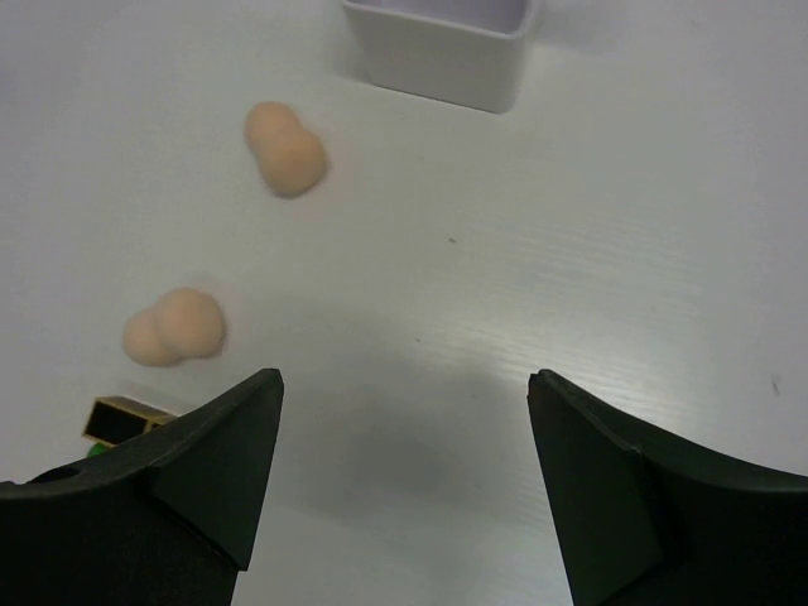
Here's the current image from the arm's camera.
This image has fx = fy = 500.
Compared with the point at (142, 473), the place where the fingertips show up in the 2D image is higher.
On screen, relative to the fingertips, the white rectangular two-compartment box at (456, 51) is higher.
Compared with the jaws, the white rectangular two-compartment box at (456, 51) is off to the right.
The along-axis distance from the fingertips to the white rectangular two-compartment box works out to 17 centimetres.
